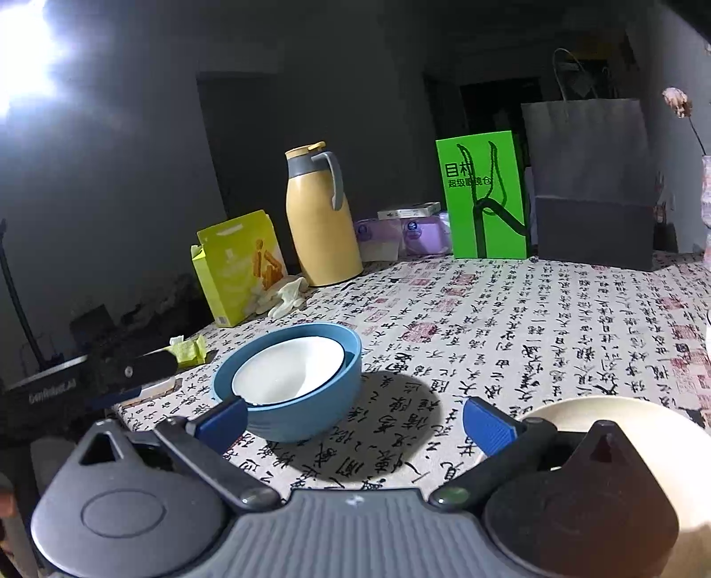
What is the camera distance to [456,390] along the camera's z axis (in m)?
0.327

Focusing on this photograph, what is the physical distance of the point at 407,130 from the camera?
8.439ft

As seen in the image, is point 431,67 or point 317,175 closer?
point 317,175

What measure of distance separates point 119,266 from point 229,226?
205.6 centimetres

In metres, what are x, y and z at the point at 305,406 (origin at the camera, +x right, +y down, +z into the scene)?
(-0.040, 0.066, 0.251)

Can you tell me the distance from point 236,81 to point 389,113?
1.589 metres

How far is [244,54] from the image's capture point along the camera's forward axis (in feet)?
7.965

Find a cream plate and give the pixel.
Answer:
(623, 427)

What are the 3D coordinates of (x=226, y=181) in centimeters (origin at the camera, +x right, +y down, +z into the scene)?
(-121.7, -130.8, 272.6)

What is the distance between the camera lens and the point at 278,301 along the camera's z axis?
667mm

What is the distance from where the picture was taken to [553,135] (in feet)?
1.585

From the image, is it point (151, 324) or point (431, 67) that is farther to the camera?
point (431, 67)

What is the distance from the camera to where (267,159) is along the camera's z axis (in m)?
2.997

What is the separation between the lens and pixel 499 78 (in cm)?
313.2

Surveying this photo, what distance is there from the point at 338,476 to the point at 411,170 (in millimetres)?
2931

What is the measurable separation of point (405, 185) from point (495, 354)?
2.801 metres

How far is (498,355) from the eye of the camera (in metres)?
0.360

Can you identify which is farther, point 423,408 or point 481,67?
point 481,67
